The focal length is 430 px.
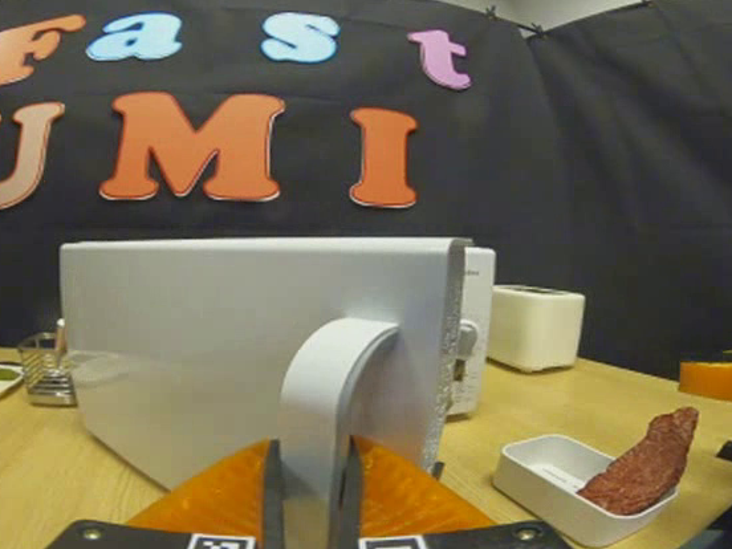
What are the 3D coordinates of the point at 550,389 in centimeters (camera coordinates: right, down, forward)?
(27.1, 18.2, 55.0)

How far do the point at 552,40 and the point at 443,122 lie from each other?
69.3 centimetres

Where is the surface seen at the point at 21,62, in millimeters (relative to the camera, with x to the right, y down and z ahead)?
(-828, -627, 668)

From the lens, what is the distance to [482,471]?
1.081 ft

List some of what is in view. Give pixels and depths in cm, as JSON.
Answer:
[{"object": "shallow white tray", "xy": [557, 468], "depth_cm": 32.0}, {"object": "white toaster", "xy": [537, 326], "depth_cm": 61.2}, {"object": "microwave door", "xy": [219, 329], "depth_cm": 18.4}]

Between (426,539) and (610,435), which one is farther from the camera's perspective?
(610,435)

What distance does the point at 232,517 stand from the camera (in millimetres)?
84

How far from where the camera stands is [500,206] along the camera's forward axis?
3.651 feet

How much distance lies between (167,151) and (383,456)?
2.888ft

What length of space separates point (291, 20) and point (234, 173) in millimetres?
517

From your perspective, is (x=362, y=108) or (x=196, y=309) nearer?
(x=196, y=309)

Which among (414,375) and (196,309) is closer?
(414,375)

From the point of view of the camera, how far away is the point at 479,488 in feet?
0.985

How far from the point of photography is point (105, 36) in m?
0.747

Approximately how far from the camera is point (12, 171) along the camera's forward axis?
2.202 ft

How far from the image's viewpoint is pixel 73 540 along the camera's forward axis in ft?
0.178

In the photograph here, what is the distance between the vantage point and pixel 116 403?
0.268 m

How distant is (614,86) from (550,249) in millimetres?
616
